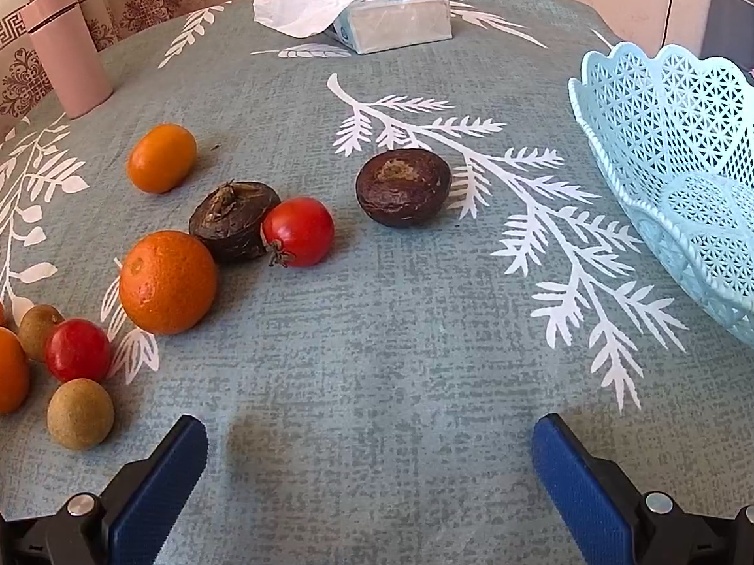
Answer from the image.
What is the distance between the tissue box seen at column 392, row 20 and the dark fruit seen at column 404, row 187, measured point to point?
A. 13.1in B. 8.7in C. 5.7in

B

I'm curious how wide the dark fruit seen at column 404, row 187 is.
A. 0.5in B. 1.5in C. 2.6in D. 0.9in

B

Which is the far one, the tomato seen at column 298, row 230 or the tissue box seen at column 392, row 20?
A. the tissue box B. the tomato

A

